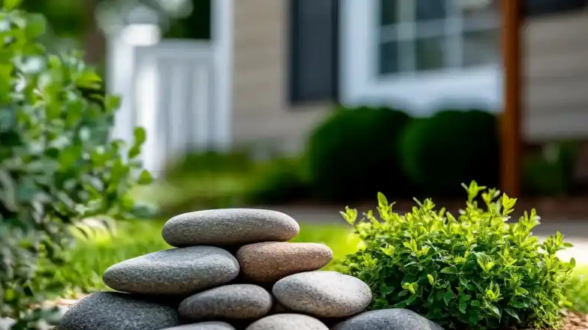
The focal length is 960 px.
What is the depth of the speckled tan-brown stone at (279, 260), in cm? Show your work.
Endpoints: (240, 266), (333, 253)
Real span ≈ 37.2 cm
Span in pixels = √((333 - 240)² + (266 - 253)²) = 94 px
Distance from the camera = focal length × real span / span in pixels = 960 × 37.2 / 94 = 379.9 cm
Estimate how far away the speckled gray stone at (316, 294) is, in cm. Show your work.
Endpoints: (272, 293), (372, 293)
Real span ≈ 37.6 cm
Span in pixels = 372 - 272 = 100 px
Distance from the camera = focal length × real span / span in pixels = 960 × 37.6 / 100 = 361.0 cm
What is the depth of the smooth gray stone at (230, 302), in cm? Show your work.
Endpoints: (179, 304), (272, 301)
Real span ≈ 34.1 cm
Span in pixels = √((272 - 179)² + (304 - 301)²) = 93 px
Distance from the camera = focal length × real span / span in pixels = 960 × 34.1 / 93 = 352.0 cm
